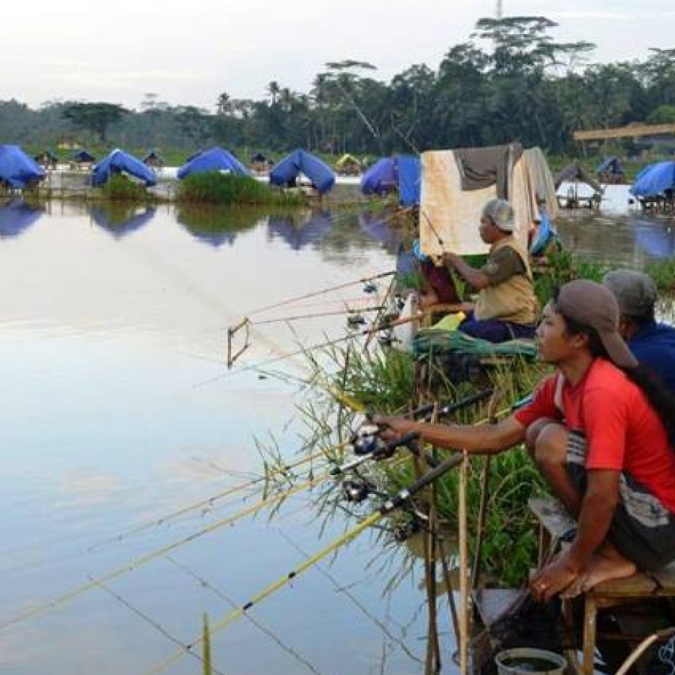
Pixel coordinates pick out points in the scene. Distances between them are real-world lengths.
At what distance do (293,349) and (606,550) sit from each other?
21.6ft

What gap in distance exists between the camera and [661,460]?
3.28m

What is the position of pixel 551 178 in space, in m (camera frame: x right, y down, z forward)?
(2.34, -1.73, 13.26)

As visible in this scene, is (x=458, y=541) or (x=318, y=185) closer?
(x=458, y=541)

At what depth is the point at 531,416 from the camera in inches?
145

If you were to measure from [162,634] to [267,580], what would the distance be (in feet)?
2.10

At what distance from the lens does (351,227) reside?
26131 millimetres

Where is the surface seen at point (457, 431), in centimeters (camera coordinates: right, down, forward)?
(37, 29, 376)

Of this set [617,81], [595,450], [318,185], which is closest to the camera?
[595,450]

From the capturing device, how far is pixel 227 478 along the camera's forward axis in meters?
6.04

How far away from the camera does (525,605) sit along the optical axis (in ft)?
12.0

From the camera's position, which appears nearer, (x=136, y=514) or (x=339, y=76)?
(x=136, y=514)

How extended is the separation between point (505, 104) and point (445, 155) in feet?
154

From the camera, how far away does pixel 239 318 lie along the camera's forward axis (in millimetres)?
11570

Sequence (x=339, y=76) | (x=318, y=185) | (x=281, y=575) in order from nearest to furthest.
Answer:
(x=281, y=575) < (x=339, y=76) < (x=318, y=185)

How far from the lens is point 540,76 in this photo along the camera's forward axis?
61792mm

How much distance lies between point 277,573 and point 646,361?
6.45 ft

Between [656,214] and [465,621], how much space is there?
106 ft

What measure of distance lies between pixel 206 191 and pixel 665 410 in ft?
97.0

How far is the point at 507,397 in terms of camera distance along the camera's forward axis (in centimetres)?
595

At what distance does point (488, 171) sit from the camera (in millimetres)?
9401

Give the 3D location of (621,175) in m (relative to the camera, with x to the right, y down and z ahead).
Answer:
(11.67, -6.68, 50.03)

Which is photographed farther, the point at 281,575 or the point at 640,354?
the point at 281,575
